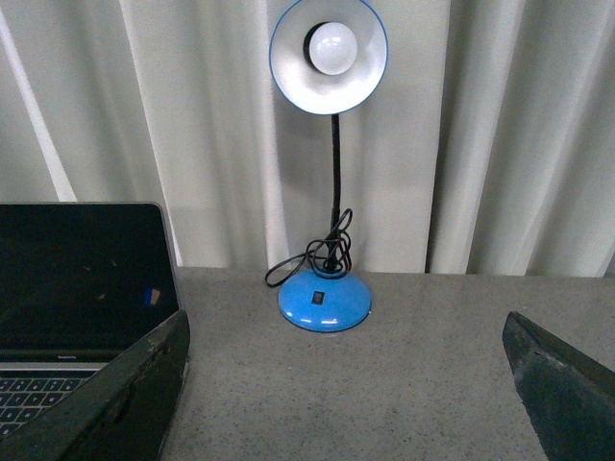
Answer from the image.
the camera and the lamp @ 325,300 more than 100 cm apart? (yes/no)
No

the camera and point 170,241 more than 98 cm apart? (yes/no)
No

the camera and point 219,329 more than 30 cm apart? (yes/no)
Yes

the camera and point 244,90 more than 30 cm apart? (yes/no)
Yes

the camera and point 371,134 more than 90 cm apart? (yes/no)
No

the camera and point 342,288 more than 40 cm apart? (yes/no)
Yes

